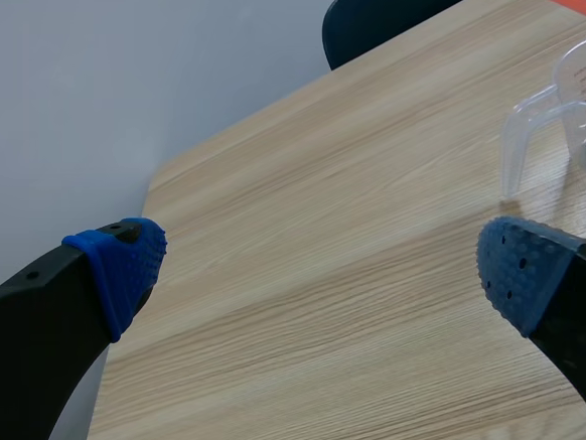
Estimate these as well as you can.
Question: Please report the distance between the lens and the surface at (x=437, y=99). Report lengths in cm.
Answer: 48

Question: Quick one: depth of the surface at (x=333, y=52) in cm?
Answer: 66

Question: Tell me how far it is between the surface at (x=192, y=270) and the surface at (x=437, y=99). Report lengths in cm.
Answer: 36

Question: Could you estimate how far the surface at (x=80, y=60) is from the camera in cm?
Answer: 61

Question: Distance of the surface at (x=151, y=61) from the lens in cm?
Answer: 70

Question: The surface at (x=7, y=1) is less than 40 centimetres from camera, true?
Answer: No

